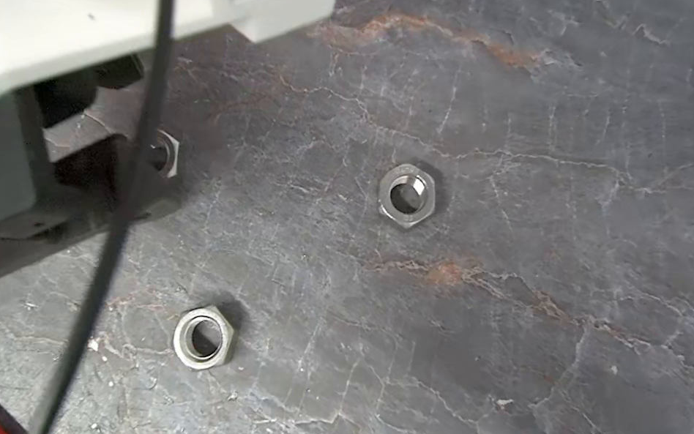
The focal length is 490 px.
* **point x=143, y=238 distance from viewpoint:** 217 mm
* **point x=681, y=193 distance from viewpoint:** 225 mm
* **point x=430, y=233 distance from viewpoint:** 220 mm
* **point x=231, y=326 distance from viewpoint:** 198 mm
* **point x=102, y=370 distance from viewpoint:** 204 mm
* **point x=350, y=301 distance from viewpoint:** 212 mm
